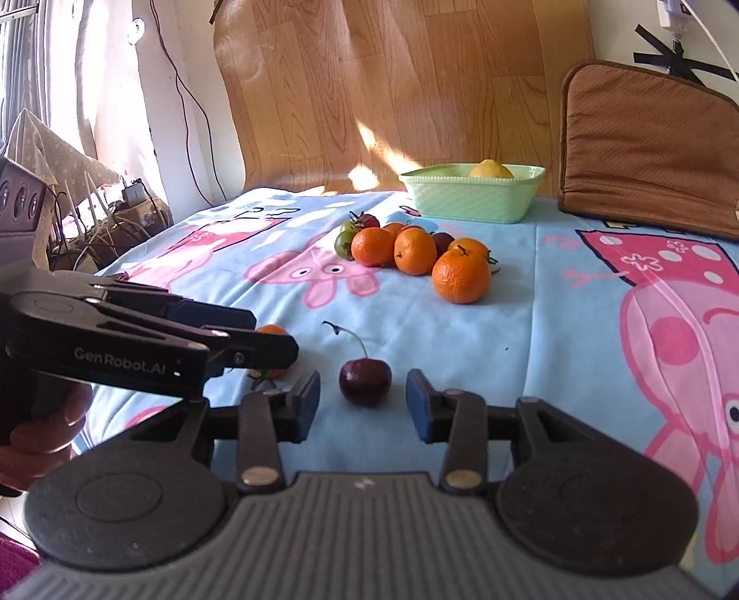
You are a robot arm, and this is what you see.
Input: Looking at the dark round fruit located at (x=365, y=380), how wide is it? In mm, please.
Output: 25 mm
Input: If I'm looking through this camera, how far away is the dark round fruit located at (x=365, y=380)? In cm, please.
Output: 15 cm
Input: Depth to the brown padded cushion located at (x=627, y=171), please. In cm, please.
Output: 39 cm
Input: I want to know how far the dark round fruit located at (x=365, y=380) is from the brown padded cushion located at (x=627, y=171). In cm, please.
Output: 53 cm
